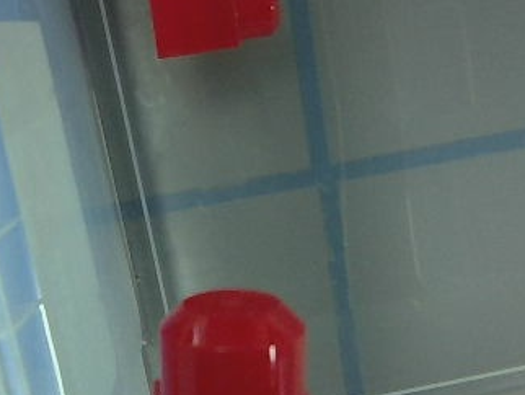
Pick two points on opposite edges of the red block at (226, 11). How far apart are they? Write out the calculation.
Physical size ≈ 5.6 cm
Endpoints: (154, 22), (277, 5)
Apparent size = √((277 - 154)² + (22 - 5)²) = 124 px
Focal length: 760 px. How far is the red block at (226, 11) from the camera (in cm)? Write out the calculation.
Distance = focal length · physical size / apparent size = 760 · 5.6 / 124 = 34.3 cm
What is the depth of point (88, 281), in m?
0.303
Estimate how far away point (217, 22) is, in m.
0.330
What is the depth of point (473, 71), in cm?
37.1
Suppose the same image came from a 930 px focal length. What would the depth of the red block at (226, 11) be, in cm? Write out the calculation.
Distance = focal length · physical size / apparent size = 930 · 5.6 / 124 = 42.0 cm
